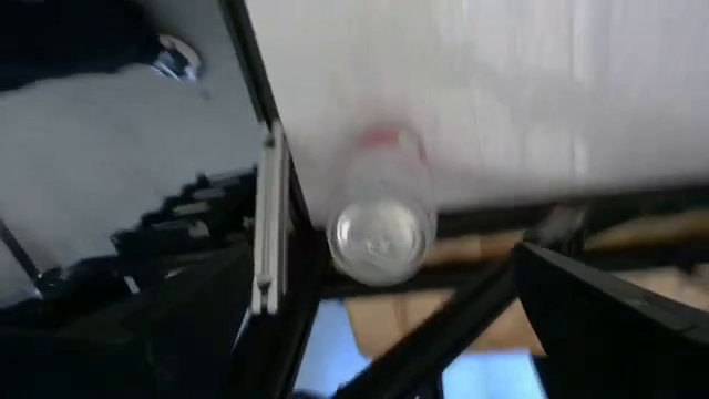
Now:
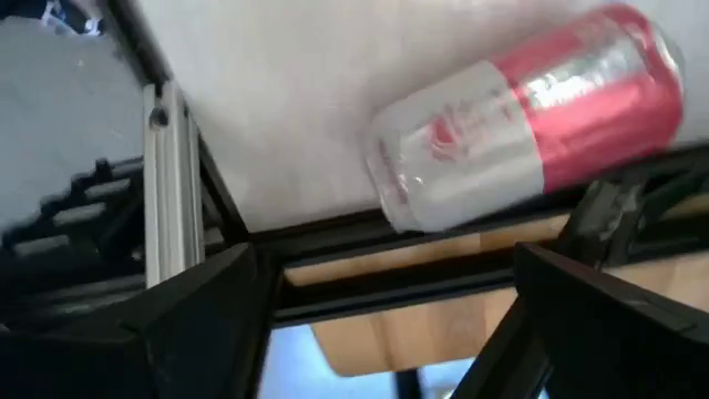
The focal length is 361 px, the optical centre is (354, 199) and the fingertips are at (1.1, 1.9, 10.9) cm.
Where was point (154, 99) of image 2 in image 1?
[267, 130]
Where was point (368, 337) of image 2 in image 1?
[391, 320]
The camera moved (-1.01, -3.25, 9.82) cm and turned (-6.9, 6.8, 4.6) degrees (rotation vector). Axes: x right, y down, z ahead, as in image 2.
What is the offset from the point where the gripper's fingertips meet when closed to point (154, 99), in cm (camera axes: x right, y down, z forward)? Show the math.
In image 1: (267, 130)
Lens distortion: small
With the camera's turn undone = (267, 130) rotated by (6.9, -6.8, -4.6) degrees = (209, 90)
Parallax in x = 209 - 154 = 55 px
Pixels from centre = 209 - 354 = -145 px
Depth = (focal length * move right - pixels from centre * move ahead) / parallax = (361 * (-1.01) - (-145) * 9.82) / 55 = (-364.61 - (-1423.9)) / 55 = 1059.29 / 55 = 19.3 cm
Right of the camera = (x - centre x) * depth / focal length = (154 - 354) * 19.3 / 361 = -10.7 cm
Down from the camera = (y - centre y) * depth / focal length = (99 - 199) * 19.3 / 361 = -5.3 cm
From the fingertips = (right, down, depth) - fingertips = (-10.7, -5.3, 19.3) - (1.1, 1.9, 10.9) = (-11.8, -7.2, 8.4) cm
Is that point where the fingertips would close? no
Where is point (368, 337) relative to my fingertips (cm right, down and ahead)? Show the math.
In image 1: (391, 320)
Lens distortion: small
With the camera's turn undone = (391, 320) rotated by (6.9, -6.8, -4.6) degrees = (355, 271)
Parallax in y = 271 - 337 = -66 px
Pixels from centre = 271 - 199 = 72 px
Depth = (focal length * move down - pixels from centre * move ahead) / parallax = (361 * (-3.25) - 72 * 9.82) / (-66) = (-1173.25 - 707.04) / (-66) = -1880.29 / (-66) = 28.5 cm
Right of the camera = (x - centre x) * depth / focal length = (368 - 354) * 28.5 / 361 = 1.1 cm
Down from the camera = (y - centre y) * depth / focal length = (337 - 199) * 28.5 / 361 = 10.9 cm
From the fingertips = (right, down, depth) - fingertips = (1.1, 10.9, 28.5) - (1.1, 1.9, 10.9) = (0.0, 9.0, 17.6) cm
Is that point where the fingertips would close? no
